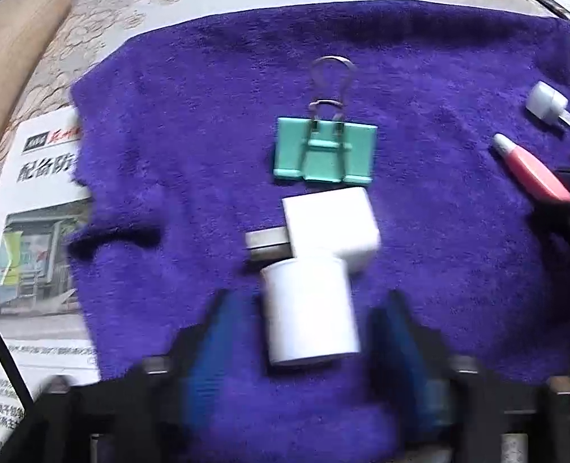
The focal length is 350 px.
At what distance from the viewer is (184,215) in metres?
0.147

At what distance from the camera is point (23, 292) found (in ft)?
0.447

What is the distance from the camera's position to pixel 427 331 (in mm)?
90

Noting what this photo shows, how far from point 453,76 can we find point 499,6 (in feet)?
0.646

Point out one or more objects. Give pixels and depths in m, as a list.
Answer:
- mint binder clip (326,154): 0.146 m
- purple towel (427,89): 0.182 m
- pink pen-shaped tube (531,166): 0.143 m
- white cylinder (309,308): 0.104 m
- small white USB plug (548,101): 0.157 m
- white USB charger cube (330,226): 0.114 m

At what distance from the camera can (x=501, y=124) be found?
171mm

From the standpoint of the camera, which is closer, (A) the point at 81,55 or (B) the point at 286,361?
(B) the point at 286,361

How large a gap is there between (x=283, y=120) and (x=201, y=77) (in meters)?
0.064

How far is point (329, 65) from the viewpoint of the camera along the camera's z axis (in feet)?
0.616

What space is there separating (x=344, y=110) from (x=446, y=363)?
13.7cm

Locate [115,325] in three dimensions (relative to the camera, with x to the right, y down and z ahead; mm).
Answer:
(-53, 30, 98)

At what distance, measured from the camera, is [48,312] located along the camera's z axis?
13.2 cm

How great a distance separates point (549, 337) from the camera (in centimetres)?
11.7

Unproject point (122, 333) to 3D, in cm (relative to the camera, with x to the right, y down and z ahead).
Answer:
(-5.1, 3.2, 9.8)

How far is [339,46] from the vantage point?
0.610ft

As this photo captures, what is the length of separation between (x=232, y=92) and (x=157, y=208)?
8.2 centimetres

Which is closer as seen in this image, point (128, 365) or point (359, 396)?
point (128, 365)

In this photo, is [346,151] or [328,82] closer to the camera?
[346,151]
